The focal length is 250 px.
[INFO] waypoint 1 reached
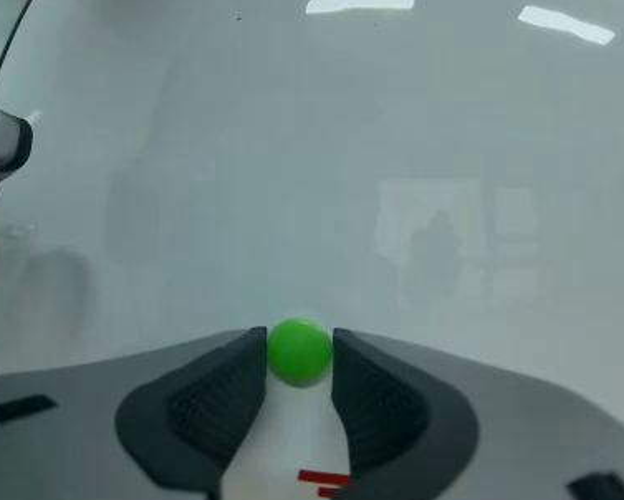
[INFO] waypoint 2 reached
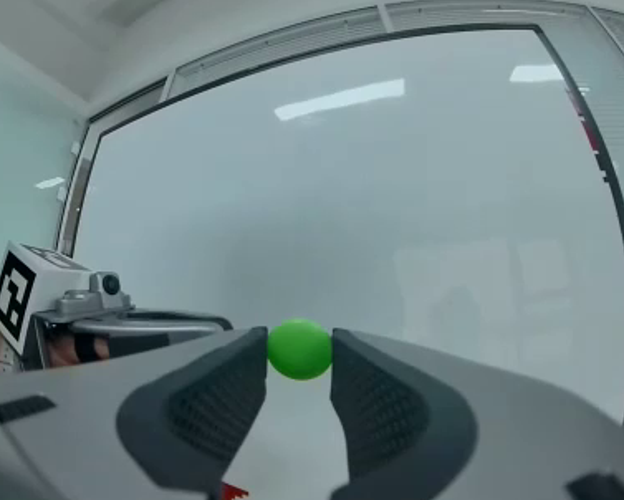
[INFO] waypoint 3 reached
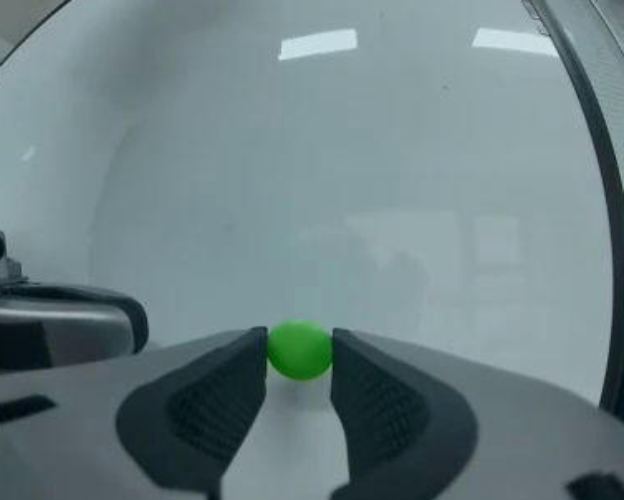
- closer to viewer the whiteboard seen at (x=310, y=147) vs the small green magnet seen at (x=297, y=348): The small green magnet
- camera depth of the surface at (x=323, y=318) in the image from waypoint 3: 16 cm
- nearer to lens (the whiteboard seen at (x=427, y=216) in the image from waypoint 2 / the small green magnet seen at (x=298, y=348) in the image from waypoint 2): The small green magnet
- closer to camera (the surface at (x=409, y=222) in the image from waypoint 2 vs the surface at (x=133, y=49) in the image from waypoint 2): The surface at (x=409, y=222) in the image from waypoint 2
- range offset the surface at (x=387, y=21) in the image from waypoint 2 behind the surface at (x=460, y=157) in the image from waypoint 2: 43 cm
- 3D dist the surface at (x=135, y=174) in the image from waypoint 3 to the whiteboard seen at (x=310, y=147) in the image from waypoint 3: 15 cm
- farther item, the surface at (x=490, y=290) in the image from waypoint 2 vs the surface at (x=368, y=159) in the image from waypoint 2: The surface at (x=368, y=159) in the image from waypoint 2
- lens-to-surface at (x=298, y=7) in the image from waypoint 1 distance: 12 cm
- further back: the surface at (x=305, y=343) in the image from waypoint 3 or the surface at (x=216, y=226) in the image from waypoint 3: The surface at (x=216, y=226) in the image from waypoint 3
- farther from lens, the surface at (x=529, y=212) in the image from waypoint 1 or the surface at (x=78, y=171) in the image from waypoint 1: The surface at (x=78, y=171) in the image from waypoint 1
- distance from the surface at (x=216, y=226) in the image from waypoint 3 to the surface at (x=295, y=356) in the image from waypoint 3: 10 cm
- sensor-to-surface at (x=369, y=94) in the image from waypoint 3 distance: 16 cm
